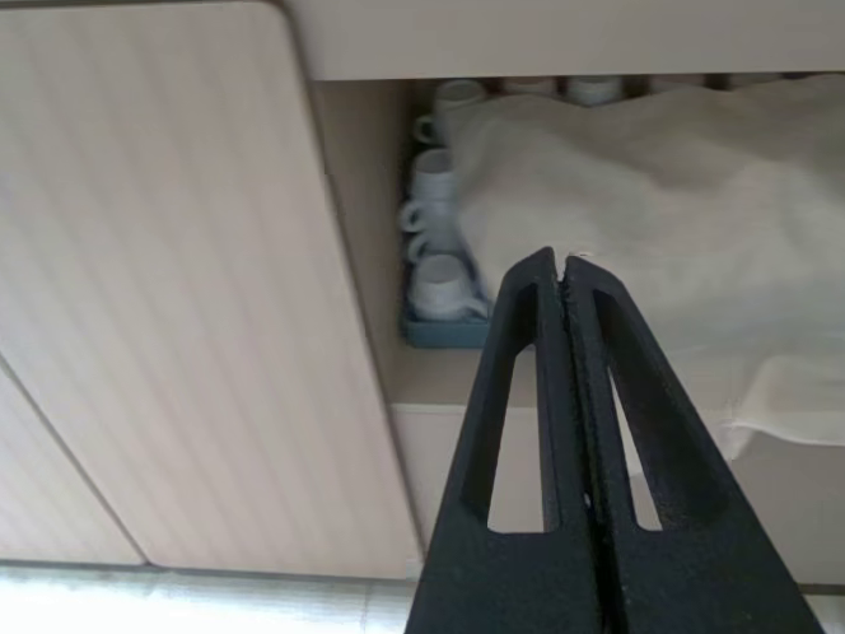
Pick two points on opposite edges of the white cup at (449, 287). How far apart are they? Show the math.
Physical span ≈ 7.2 cm
Edge pixels: (449, 255), (449, 320)
Span in pixels = 320 - 255 = 65 px
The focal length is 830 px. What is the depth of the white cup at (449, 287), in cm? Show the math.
Depth = focal length * physical span / span in pixels = 830 * 7.2 / 65 = 91.9 cm
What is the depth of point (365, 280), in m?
0.80
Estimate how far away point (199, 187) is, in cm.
69.3
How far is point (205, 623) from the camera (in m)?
1.16
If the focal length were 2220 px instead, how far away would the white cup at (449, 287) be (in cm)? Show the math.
Depth = focal length * physical span / span in pixels = 2220 * 7.2 / 65 = 245.9 cm
